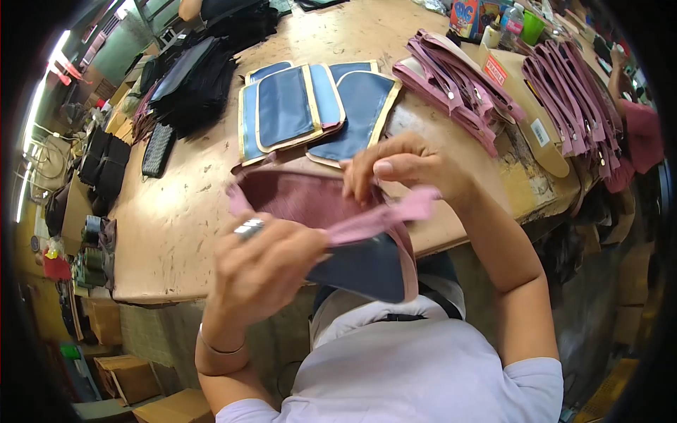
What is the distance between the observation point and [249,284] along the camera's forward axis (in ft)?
0.362

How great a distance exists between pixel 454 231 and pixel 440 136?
0.538ft

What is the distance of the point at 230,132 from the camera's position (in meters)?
0.402

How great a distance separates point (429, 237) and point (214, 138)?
478 mm

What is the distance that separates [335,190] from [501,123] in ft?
1.133

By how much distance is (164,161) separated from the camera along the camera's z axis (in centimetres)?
40.9

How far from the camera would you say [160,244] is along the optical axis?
369 millimetres

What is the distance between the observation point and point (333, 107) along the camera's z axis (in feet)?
1.189

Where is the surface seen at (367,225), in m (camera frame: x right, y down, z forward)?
(0.016, 0.007, 0.143)

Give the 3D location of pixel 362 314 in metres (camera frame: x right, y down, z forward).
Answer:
(0.032, 0.160, 0.319)

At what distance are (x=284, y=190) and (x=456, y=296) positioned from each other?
386 millimetres

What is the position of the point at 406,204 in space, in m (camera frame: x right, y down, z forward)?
(0.043, -0.006, 0.141)

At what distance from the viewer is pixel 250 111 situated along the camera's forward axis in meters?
0.382

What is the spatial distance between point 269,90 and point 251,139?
128 mm

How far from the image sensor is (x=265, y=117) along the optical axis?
0.370 m

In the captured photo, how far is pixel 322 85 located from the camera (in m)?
0.380

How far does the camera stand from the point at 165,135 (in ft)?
1.355
